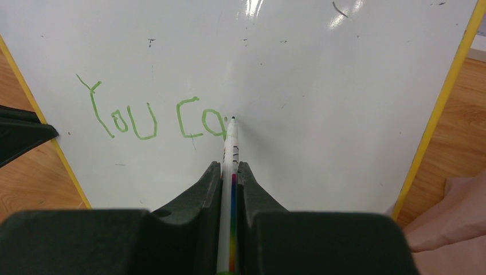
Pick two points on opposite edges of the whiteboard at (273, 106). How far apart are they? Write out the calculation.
Real size ≈ 33.4 cm
Endpoints: (39, 106), (433, 106)
Size in pixels = 433 - 39 = 394 px
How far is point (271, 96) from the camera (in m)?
0.188
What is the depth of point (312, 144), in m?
0.204
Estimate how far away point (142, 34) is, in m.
0.183
